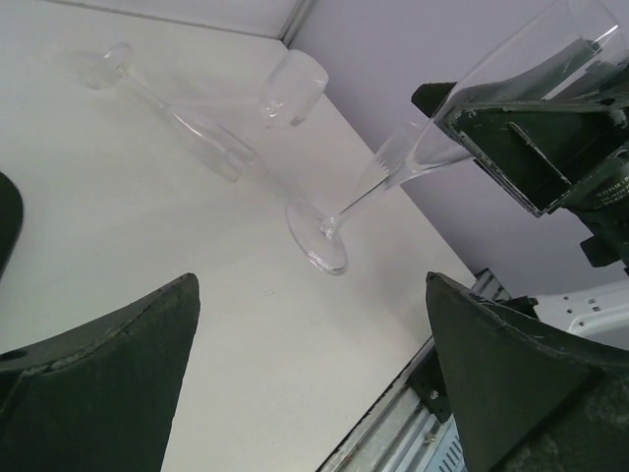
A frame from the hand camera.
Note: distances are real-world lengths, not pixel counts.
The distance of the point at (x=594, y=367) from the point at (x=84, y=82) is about 59.8 cm.
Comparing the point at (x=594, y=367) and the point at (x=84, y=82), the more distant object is the point at (x=84, y=82).
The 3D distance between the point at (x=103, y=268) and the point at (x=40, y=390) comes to 34.5 cm.
